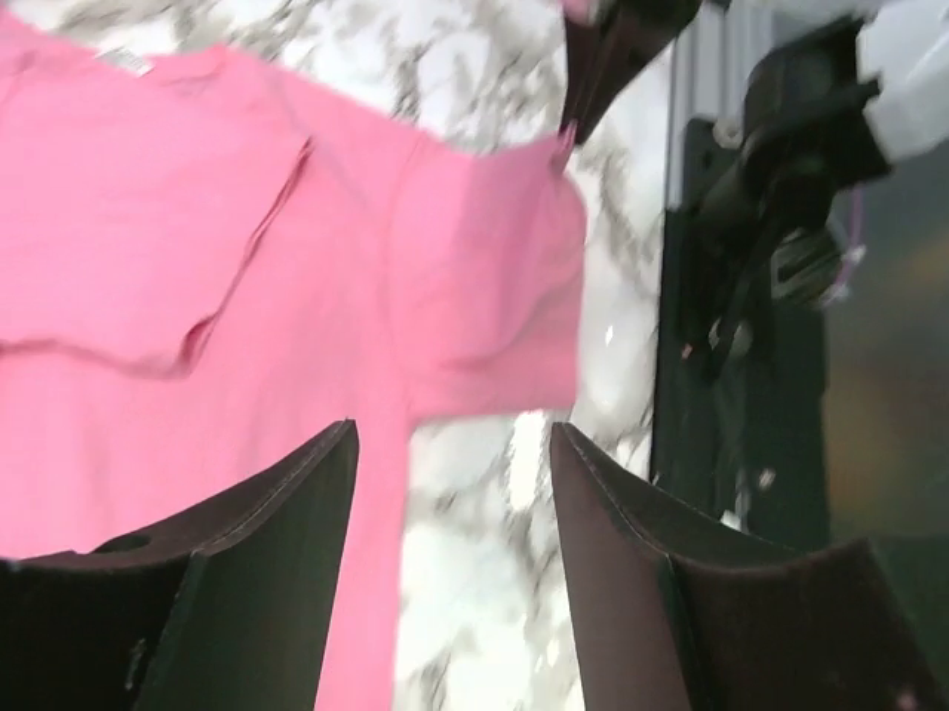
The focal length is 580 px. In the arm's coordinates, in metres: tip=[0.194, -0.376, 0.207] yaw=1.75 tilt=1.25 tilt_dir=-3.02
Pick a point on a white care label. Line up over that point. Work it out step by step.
White care label: at (120, 58)
Spot straight below the gripper: (408, 517)
Error right in the image ≈ -0.200 m
Error up in the image ≈ 0.283 m
Image right, in the arm's axes = (cos(yaw), sin(yaw)) = (cos(1.75), sin(1.75)) = (-0.178, 0.984)
Image up, in the arm's axes = (-sin(yaw), cos(yaw)) = (-0.984, -0.178)
Move = error right × image right + error up × image up = -0.200 × (-0.178, 0.984) + 0.283 × (-0.984, -0.178) = (-0.243, -0.247) m
Goal = tip + move = (0.194, -0.376) + (-0.243, -0.247) = (-0.049, -0.623) m
Length of the move = √((-0.243)² + (-0.247)²) = 0.346 m
Lined up before the move (within 0.02 m)? 0.346 ≥ 0.02, so no
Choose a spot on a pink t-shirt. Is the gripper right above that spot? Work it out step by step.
Pink t-shirt: at (232, 282)
Spot straight below the gripper: (408, 517)
Error right in the image ≈ -0.110 m
Error up in the image ≈ 0.132 m
Image right, in the arm's axes = (cos(yaw), sin(yaw)) = (cos(1.75), sin(1.75)) = (-0.178, 0.984)
Image up, in the arm's axes = (-sin(yaw), cos(yaw)) = (-0.984, -0.178)
Move = error right × image right + error up × image up = -0.110 × (-0.178, 0.984) + 0.132 × (-0.984, -0.178) = (-0.110, -0.132) m
Goal = tip + move = (0.194, -0.376) + (-0.110, -0.132) = (0.084, -0.508) m
Length of the move = √((-0.110)² + (-0.132)²) = 0.172 m
Lined up (within 0.02 m)? 0.172 ≥ 0.02, so no
